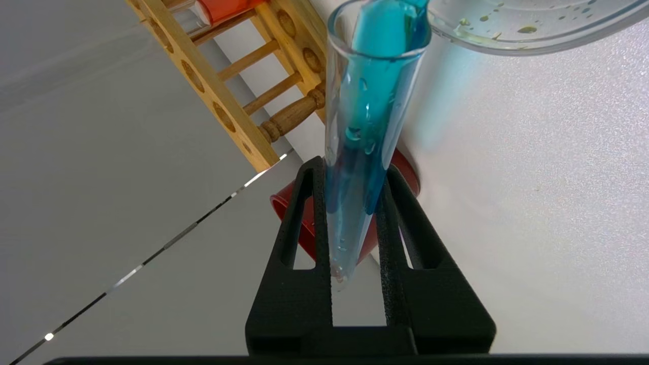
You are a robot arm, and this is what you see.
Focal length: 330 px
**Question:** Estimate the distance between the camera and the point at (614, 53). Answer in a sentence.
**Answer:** Seen from the camera, the point at (614, 53) lies at a depth of 11 centimeters.

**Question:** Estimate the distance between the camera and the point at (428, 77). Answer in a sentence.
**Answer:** Seen from the camera, the point at (428, 77) lies at a depth of 18 centimeters.

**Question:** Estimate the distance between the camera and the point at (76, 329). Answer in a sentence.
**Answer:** Seen from the camera, the point at (76, 329) lies at a depth of 35 centimeters.

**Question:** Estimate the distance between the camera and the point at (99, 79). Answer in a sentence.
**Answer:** Seen from the camera, the point at (99, 79) lies at a depth of 37 centimeters.

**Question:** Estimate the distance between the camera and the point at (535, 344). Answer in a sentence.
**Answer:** Seen from the camera, the point at (535, 344) lies at a depth of 27 centimeters.

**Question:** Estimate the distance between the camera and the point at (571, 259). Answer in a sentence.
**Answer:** Seen from the camera, the point at (571, 259) lies at a depth of 18 centimeters.

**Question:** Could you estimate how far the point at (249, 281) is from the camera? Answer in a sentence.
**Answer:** Looking through the camera, the point at (249, 281) is about 42 centimeters away.

